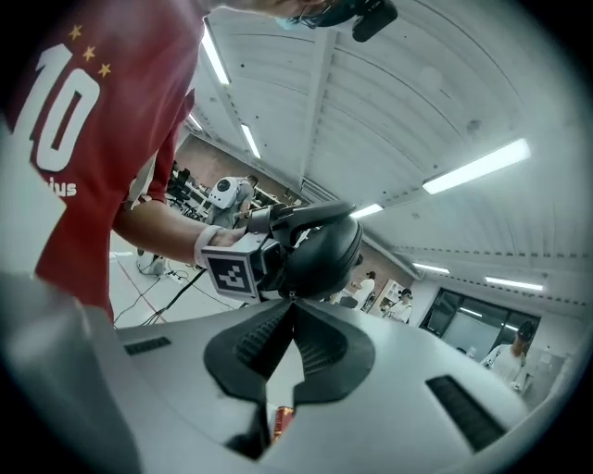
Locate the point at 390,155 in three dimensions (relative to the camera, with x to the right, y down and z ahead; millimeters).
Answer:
(1326, -1062, 1591)

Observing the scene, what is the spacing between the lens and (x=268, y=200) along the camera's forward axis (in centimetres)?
395.9

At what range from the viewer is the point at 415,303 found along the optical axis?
3523 millimetres

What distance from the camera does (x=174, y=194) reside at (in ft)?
11.980

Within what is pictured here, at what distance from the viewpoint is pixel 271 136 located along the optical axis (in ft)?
9.494

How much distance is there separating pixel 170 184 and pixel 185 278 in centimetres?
377.2

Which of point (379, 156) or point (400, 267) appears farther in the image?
point (400, 267)

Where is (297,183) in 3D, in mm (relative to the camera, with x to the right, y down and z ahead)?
(72, -1572, 4420)

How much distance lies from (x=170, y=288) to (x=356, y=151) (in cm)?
320.1

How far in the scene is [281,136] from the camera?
2698 mm

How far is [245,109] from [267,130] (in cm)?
68.1

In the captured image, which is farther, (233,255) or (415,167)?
(415,167)

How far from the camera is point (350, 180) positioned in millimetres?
2763

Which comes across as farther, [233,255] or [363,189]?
[363,189]

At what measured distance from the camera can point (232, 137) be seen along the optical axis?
12.481 feet

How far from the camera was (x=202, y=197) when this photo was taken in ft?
13.318

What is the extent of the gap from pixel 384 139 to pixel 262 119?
2.411 meters

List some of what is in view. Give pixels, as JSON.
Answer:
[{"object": "case", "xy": [325, 251]}]
